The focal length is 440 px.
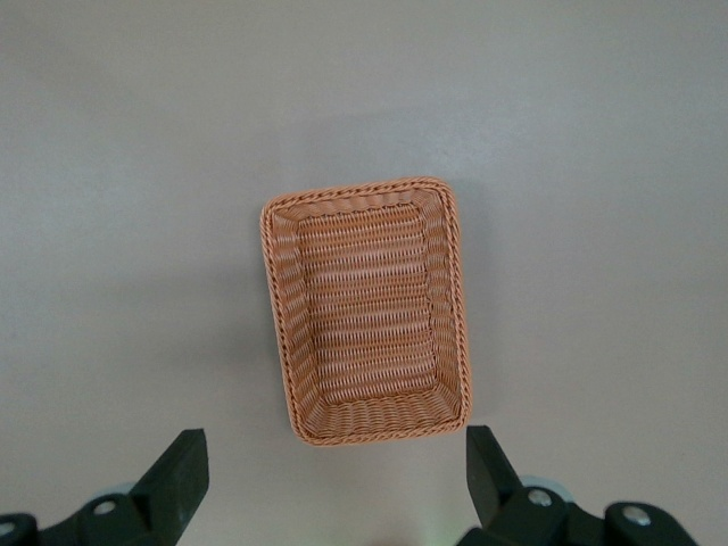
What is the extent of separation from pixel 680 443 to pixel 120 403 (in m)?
0.827

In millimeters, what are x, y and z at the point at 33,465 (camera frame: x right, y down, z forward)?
(-509, 292, 667)

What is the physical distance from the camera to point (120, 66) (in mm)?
571

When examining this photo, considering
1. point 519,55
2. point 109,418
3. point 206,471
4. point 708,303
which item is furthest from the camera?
point 109,418

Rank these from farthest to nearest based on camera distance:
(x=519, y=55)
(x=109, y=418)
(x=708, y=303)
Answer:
(x=109, y=418) > (x=708, y=303) > (x=519, y=55)

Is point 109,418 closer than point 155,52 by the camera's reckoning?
No

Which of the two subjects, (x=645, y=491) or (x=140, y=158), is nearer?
(x=140, y=158)

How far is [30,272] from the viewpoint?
24.49 inches

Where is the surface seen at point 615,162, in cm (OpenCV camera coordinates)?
(32.7, -14.8, 57.4)

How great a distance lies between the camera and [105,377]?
64.1 cm

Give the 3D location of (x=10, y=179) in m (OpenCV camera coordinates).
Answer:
(-0.488, -0.131, 0.598)

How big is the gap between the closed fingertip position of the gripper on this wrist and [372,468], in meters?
0.538

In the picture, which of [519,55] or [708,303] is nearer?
[519,55]

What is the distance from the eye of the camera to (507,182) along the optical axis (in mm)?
583

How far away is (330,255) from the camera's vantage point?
23.80 inches

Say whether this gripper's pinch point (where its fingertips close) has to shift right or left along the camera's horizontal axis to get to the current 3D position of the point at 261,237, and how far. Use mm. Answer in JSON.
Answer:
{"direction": "left", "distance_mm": 134}

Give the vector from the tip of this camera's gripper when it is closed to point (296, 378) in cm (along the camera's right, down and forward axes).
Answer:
(-8.4, 8.0, 43.0)

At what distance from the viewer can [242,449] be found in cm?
65.3

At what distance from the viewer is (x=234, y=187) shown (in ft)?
1.945

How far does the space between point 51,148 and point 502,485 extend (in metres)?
0.701

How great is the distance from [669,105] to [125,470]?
36.29 inches

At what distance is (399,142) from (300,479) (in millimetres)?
508

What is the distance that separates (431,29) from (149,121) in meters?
0.387

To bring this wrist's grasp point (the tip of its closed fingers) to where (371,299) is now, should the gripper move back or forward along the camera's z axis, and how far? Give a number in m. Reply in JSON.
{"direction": "forward", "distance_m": 0.449}

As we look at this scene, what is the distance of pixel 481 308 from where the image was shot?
0.612 m

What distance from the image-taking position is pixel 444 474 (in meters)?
0.650

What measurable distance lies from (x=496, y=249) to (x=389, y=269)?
148 mm
